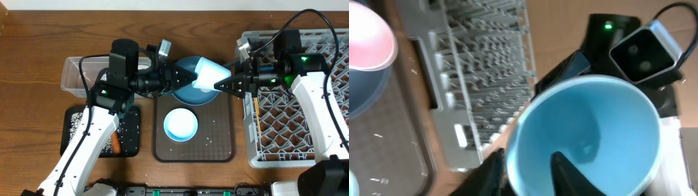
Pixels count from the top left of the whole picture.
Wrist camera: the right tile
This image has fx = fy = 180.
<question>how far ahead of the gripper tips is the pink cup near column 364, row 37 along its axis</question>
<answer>15.2 cm</answer>
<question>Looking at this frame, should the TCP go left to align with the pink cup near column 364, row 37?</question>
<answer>yes</answer>
